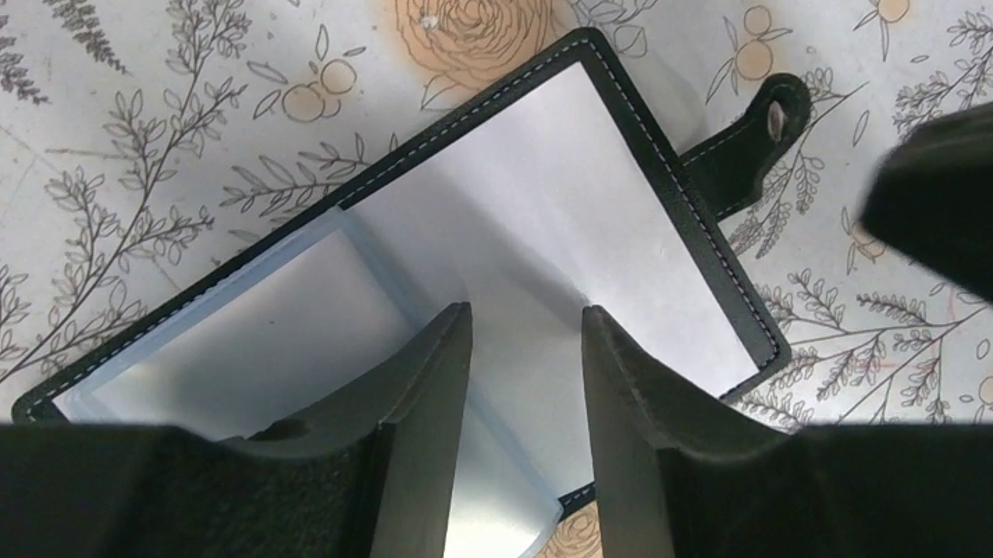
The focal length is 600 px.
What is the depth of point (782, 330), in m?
0.171
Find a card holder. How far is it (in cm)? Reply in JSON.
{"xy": [538, 212], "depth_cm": 15.4}
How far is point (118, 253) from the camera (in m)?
0.137
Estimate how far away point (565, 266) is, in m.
0.156
